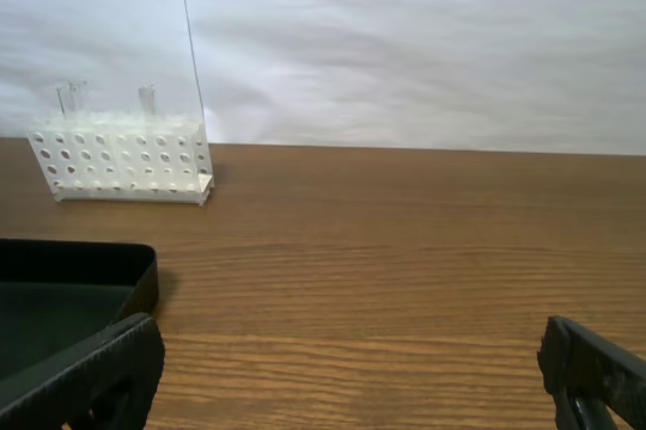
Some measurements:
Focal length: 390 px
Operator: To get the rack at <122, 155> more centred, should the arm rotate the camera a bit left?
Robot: yes
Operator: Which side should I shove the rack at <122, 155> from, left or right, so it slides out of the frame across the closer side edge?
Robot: right
